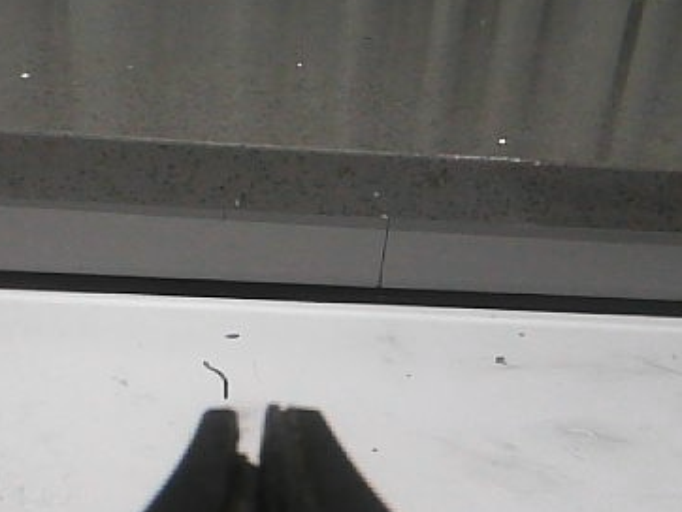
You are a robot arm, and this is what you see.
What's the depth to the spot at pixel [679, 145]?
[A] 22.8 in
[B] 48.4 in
[A]

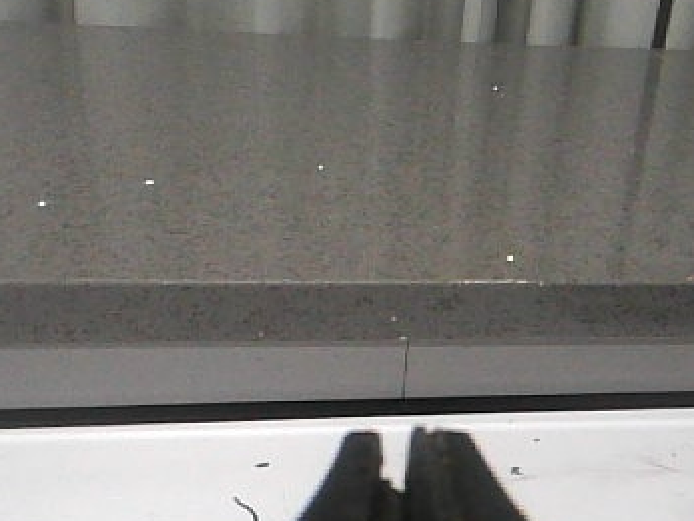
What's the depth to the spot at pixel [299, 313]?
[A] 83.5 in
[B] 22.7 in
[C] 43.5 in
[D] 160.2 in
[B]

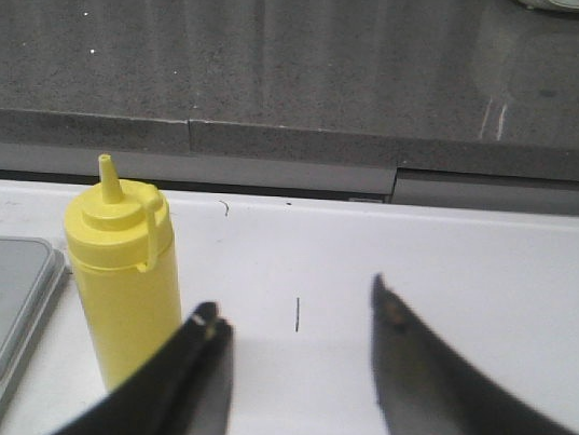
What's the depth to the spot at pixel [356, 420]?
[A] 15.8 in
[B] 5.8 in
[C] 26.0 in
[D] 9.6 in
[A]

